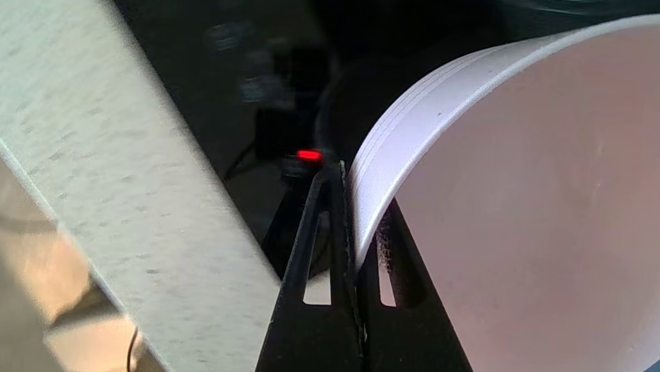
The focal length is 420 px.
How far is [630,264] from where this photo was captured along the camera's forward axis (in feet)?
0.614

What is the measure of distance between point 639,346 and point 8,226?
1389 millimetres

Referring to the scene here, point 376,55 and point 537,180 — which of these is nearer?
point 537,180

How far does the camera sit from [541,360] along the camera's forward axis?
188 millimetres

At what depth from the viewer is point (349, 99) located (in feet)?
0.832

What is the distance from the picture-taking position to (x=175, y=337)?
273 millimetres

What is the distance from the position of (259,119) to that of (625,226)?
0.616 feet

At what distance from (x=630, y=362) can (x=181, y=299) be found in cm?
24.0

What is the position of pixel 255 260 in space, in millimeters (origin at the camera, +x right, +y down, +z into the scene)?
(-48, 48, 267)

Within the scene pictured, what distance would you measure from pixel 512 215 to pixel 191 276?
19.2 cm

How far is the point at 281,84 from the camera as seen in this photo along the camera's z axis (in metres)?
0.245

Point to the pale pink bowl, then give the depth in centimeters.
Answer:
(533, 218), 19.4 centimeters

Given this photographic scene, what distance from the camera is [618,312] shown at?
18.7cm

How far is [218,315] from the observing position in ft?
0.896

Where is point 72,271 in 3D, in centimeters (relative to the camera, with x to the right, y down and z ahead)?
(-74.5, 24.7, 114.3)

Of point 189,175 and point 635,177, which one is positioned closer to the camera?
point 635,177

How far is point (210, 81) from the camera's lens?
0.778ft
